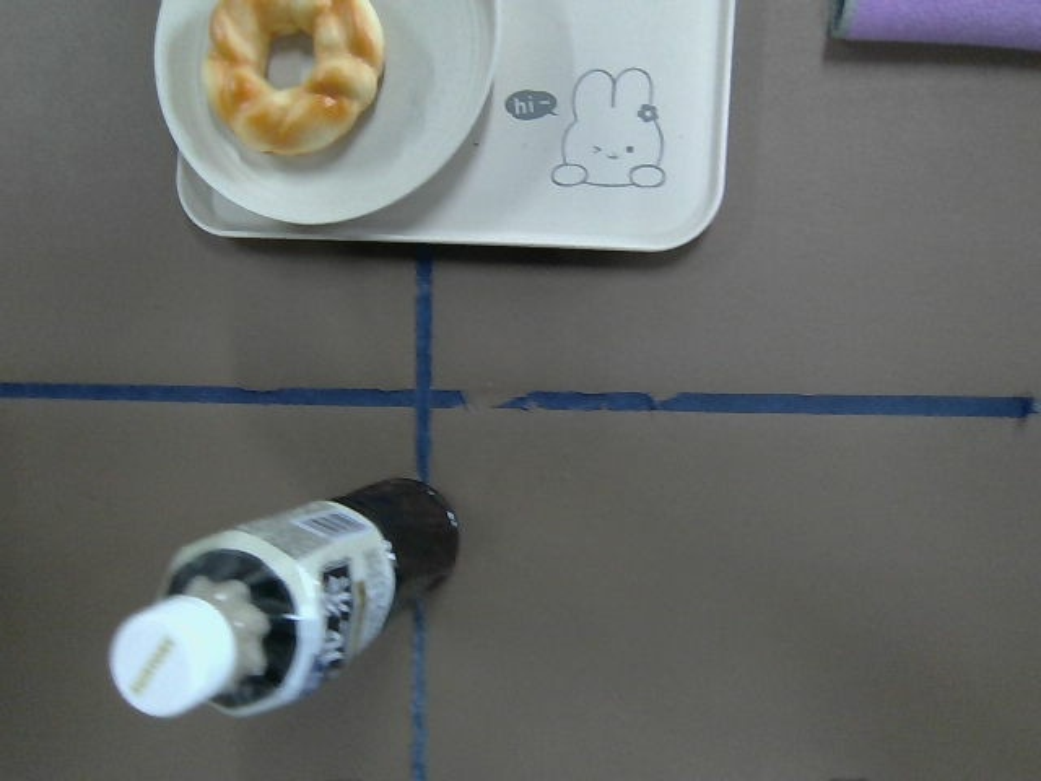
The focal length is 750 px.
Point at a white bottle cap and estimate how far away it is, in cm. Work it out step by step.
Position in the image: (171, 658)
Edge pixels: (148, 607), (197, 705)
Apparent span = sqrt((197 - 148)^2 + (705 - 607)^2) = 110 px
Real span ≈ 3.1 cm
Distance from the camera = focal length * real span / apparent span = 750 * 3.1 / 110 = 21.1 cm
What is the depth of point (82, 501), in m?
0.459
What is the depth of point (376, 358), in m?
0.426
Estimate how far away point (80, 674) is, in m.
0.458
